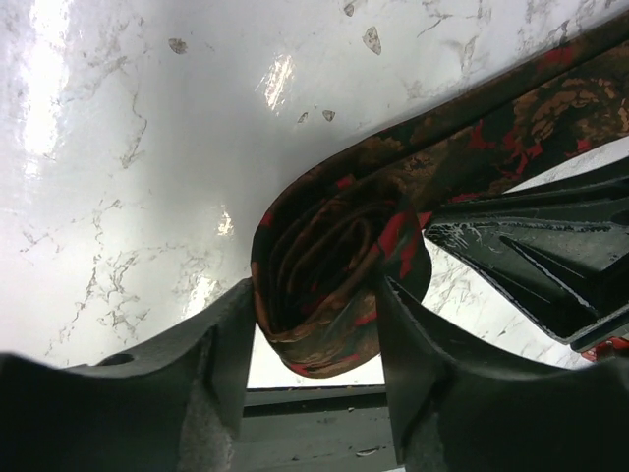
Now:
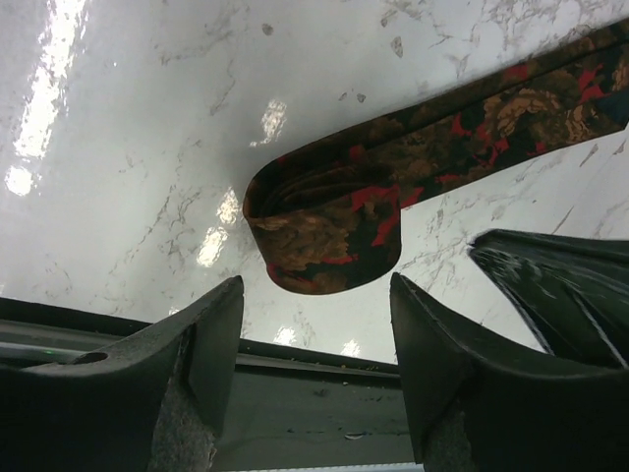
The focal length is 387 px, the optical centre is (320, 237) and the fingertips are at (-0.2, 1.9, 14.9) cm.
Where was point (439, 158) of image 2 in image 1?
[453, 179]
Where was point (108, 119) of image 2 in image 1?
out of view
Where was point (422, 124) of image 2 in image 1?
[428, 140]
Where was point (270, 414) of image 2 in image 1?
[271, 448]
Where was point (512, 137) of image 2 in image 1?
[548, 139]
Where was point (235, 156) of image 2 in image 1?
[171, 211]
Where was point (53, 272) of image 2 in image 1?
out of view
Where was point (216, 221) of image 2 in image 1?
[164, 284]
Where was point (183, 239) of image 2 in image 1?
[127, 308]
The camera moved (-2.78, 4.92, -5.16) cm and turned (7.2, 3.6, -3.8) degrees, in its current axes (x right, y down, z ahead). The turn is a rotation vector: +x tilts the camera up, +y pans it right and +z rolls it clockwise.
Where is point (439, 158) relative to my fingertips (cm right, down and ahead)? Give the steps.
Match in image 1: (453, 179)
Lens distortion: small
With the camera's turn undone = (453, 179) rotated by (-7.2, -3.6, 3.8) degrees = (427, 237)
Shift in y = 237 - 158 = 79 px
Pixels from centre = 237 - 237 = 0 px
Depth = (focal length * move down - pixels from centre * move ahead) / shift = (387 * 4.92 - 0 * (-5.16)) / 79 = (1904.04 - 0) / 79 = 1904.04 / 79 = 24.1 cm
Right of the camera = (x - centre x) * depth / focal length = (439 - 320) * 24.1 / 387 = 7.4 cm
Down from the camera = (y - centre y) * depth / focal length = (158 - 237) * 24.1 / 387 = -4.9 cm
Offset = (right, down, depth) - fingertips = (7.4, -4.9, 24.1) - (-0.2, 1.9, 14.9) = (7.6, -6.8, 9.2) cm
Between the fingers? no
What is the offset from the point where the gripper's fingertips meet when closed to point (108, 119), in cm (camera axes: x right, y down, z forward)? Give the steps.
Match in image 1: out of view, so can't triangulate
Estimated depth ~ 18.2 cm
Right of the camera = (x - centre x) * depth / focal length = (108 - 320) * 18.2 / 387 = -10.0 cm
Down from the camera = (y - centre y) * depth / focal length = (119 - 237) * 18.2 / 387 = -5.5 cm
Offset = (right, down, depth) - fingertips = (-10.0, -5.5, 18.2) - (-0.2, 1.9, 14.9) = (-9.8, -7.4, 3.3) cm
Between the fingers? no
